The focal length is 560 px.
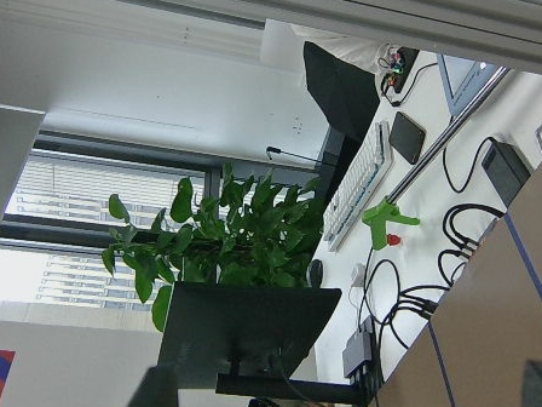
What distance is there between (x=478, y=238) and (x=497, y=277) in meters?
0.174

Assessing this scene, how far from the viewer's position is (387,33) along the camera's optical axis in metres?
0.470

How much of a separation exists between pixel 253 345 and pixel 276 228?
1.964 metres

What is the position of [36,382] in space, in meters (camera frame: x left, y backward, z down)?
(0.995, -2.507, 0.759)

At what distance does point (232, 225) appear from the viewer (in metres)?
3.197

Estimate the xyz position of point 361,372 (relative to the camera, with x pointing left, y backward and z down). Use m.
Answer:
(-0.196, -1.231, 0.365)

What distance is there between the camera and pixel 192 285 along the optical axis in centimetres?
99.9

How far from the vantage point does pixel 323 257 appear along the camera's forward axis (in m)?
1.700

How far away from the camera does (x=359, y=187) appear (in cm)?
135.5

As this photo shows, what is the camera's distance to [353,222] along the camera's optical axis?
1447 millimetres

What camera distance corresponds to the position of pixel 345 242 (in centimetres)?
151.0

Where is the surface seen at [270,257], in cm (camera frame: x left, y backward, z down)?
(0.2, -307.1, 29.0)

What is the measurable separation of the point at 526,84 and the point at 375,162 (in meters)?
0.512

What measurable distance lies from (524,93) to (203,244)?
2.532 m

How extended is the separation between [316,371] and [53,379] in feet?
4.707

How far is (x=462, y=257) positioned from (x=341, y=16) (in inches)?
19.84

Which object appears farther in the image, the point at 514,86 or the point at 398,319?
the point at 398,319

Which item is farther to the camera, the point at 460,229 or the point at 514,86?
the point at 460,229

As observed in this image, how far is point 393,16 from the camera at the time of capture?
18.05 inches

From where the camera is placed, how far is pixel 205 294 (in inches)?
40.38

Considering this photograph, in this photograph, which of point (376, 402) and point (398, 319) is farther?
point (398, 319)

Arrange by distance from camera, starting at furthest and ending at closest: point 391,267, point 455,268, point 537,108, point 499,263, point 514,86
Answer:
point 391,267 → point 455,268 → point 514,86 → point 537,108 → point 499,263

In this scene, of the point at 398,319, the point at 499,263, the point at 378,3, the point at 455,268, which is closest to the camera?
the point at 378,3
